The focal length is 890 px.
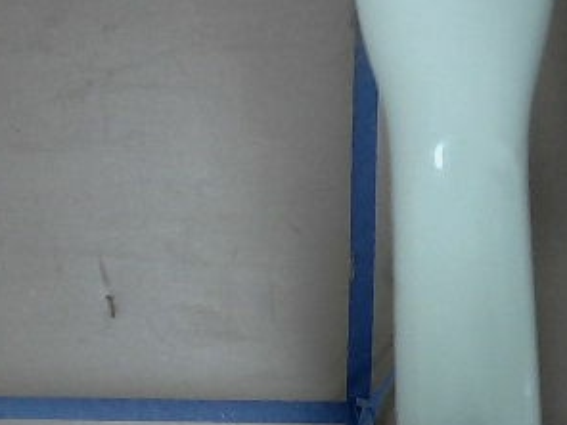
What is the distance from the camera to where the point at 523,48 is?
0.14 m

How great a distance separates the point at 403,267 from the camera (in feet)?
0.49

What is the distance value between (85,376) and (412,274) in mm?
265

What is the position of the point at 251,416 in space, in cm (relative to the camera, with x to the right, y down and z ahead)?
(-1.3, 8.6, 38.0)

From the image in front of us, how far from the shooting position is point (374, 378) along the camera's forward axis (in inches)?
14.60

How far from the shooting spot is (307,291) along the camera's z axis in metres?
0.37

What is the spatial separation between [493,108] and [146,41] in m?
0.23

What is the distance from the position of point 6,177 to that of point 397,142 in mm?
255

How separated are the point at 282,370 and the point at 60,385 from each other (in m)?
0.09

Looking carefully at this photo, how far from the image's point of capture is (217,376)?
1.242 feet

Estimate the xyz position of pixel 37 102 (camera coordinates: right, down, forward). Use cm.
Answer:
(-9.5, -4.3, 36.5)

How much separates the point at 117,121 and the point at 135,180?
0.02 m

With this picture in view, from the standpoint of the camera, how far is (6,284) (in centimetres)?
38.1

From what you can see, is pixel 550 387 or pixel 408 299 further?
pixel 550 387

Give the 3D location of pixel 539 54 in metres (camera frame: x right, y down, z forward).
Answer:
(0.044, -0.027, 0.149)

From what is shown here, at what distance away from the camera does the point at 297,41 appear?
34.8cm

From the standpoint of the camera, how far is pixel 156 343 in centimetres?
37.9

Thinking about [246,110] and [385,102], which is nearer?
[385,102]

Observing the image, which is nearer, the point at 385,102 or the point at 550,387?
the point at 385,102

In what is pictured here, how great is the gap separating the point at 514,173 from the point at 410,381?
3.9 centimetres

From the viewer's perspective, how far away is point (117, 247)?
1.222 ft
